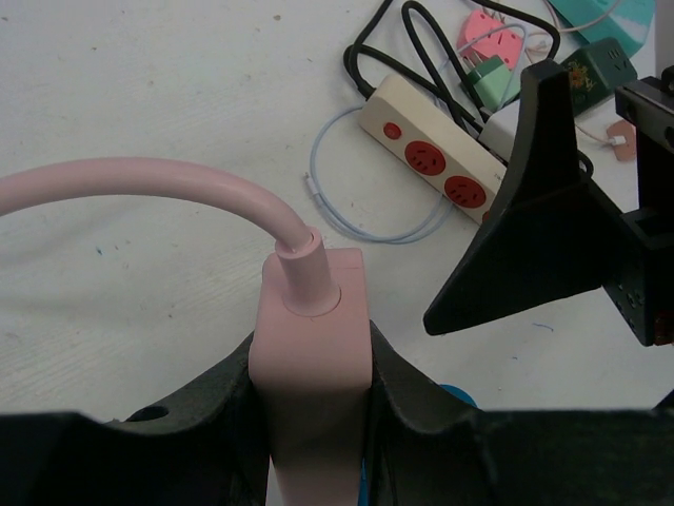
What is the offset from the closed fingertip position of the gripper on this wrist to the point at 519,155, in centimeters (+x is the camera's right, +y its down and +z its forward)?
(7.5, -6.3, 0.7)

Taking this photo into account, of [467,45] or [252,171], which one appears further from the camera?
[467,45]

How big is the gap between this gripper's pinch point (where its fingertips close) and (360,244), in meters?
0.191

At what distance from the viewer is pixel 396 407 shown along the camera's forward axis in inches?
2.97

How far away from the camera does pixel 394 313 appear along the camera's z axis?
0.330m

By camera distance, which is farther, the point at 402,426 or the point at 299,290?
the point at 299,290

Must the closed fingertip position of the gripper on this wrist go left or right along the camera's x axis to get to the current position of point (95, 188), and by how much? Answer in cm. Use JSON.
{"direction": "left", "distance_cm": 3.9}

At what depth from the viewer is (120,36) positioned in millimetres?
311

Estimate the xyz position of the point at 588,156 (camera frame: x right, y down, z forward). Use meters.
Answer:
(0.268, -0.109, 0.446)

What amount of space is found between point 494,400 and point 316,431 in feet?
0.933

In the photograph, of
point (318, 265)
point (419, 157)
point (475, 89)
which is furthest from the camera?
point (475, 89)

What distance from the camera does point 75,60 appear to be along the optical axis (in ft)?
0.972

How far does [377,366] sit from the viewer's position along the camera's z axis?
0.100 metres

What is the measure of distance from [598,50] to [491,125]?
16.9 cm

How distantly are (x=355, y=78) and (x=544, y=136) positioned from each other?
0.228m

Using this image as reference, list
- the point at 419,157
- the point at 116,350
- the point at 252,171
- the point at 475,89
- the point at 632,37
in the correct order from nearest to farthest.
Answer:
the point at 116,350
the point at 252,171
the point at 419,157
the point at 475,89
the point at 632,37

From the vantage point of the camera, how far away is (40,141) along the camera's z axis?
276 mm

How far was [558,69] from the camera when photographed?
13.6cm

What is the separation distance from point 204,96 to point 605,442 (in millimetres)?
347

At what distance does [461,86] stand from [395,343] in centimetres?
26.3

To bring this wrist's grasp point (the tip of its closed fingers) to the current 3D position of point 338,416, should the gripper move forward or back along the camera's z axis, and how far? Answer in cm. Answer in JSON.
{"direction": "back", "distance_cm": 5.2}

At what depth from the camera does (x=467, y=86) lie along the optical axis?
0.393 meters

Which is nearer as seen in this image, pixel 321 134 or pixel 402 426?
pixel 402 426

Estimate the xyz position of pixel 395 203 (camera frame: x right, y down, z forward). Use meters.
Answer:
(0.044, -0.045, 0.354)

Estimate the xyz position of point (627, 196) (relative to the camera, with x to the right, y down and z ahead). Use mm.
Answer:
(315, -66, 451)

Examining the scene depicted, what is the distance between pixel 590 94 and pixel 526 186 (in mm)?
340

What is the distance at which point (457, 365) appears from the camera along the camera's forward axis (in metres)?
0.337
